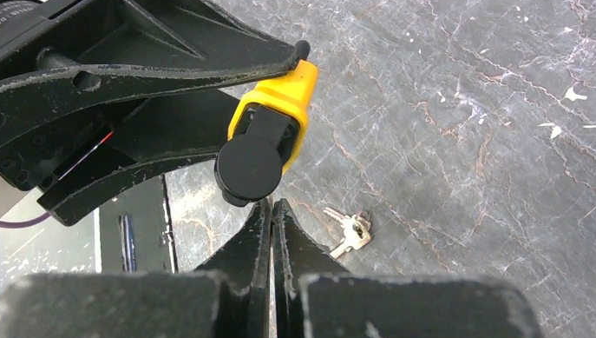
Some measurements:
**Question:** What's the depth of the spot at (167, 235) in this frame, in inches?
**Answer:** 15.4

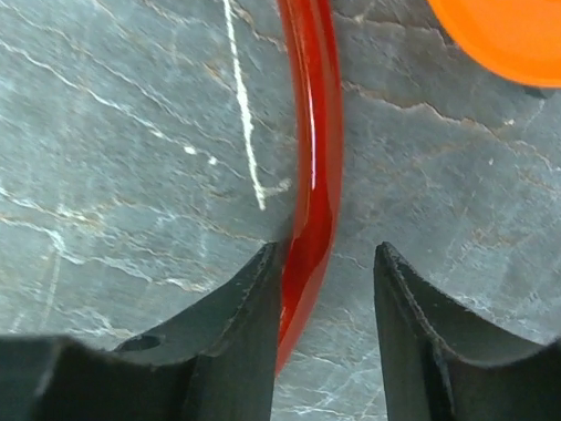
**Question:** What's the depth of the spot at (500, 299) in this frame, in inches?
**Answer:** 7.1

